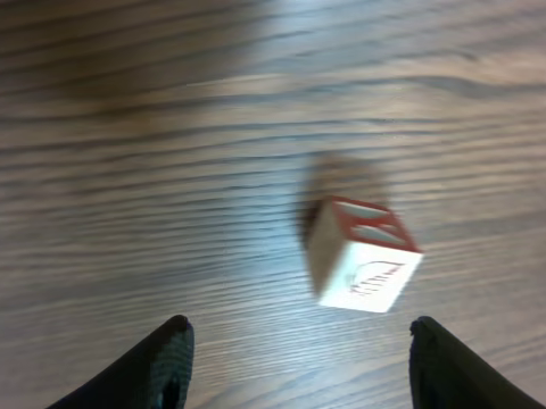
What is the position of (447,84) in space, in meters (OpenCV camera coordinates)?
(0.061, -0.042, 0.125)

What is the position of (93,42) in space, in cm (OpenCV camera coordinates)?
(-5.1, -4.6, 10.9)

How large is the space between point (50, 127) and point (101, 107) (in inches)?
0.70

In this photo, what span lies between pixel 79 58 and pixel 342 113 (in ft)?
0.272

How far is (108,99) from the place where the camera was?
0.386 ft

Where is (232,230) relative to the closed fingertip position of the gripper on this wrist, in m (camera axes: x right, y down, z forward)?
(-0.021, -0.024, 0.054)

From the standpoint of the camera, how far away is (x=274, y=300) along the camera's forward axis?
173 mm

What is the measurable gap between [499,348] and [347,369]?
0.098 meters

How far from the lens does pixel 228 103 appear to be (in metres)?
0.122

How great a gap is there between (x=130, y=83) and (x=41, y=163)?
0.136 feet

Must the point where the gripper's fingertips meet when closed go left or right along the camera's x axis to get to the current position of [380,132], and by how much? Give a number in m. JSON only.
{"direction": "right", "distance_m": 0.034}

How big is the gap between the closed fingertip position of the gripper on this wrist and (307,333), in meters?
0.100

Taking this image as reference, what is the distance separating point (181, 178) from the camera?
0.441ft

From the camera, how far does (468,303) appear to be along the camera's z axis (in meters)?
0.192

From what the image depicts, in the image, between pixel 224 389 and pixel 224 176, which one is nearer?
pixel 224 176

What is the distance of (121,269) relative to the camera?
15.4cm

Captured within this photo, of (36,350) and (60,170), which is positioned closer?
(60,170)

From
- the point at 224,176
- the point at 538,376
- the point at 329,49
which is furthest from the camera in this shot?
the point at 538,376

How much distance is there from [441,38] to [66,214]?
0.143 m

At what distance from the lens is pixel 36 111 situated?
0.118 meters

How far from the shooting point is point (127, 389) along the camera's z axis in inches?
2.50

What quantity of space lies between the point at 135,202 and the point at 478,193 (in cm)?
13.9

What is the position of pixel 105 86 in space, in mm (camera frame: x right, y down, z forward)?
(-51, -36, 116)

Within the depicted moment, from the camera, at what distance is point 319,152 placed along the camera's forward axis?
0.135 metres

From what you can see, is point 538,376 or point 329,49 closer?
point 329,49

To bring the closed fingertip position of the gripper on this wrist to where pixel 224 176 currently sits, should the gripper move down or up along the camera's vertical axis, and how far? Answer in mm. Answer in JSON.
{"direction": "up", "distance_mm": 44}

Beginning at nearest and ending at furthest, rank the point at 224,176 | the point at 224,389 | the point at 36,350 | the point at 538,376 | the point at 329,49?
the point at 329,49 < the point at 224,176 < the point at 36,350 < the point at 224,389 < the point at 538,376
